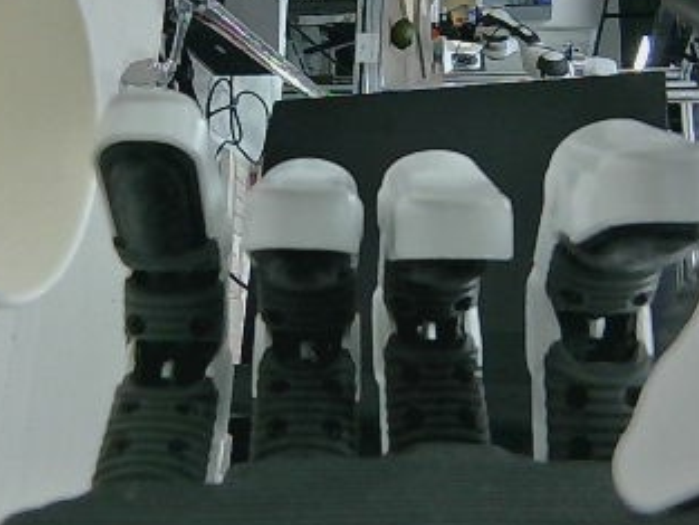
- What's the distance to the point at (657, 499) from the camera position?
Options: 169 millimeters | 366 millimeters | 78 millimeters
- 78 millimeters
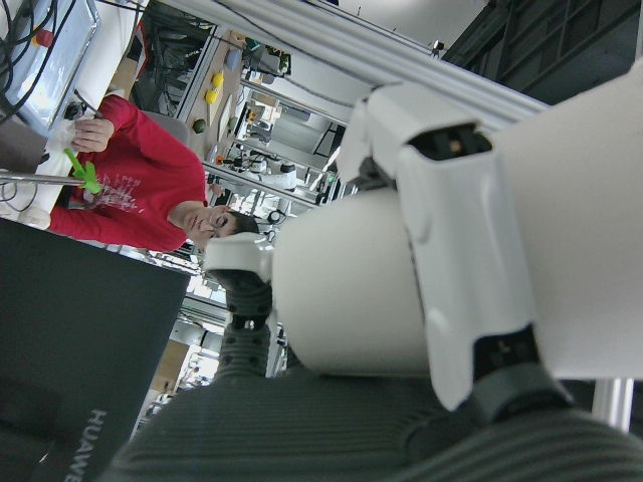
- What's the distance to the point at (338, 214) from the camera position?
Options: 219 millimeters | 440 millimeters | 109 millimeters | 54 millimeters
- 109 millimeters
